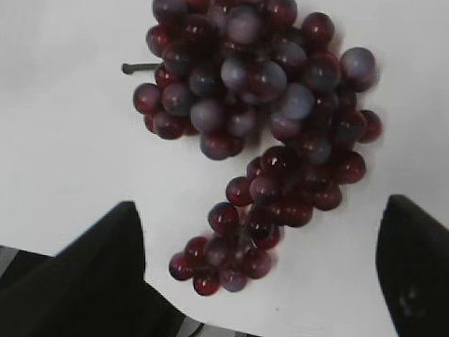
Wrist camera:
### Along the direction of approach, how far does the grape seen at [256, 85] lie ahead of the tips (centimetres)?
10.9

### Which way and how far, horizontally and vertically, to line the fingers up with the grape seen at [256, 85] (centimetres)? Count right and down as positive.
-0.1, -0.8

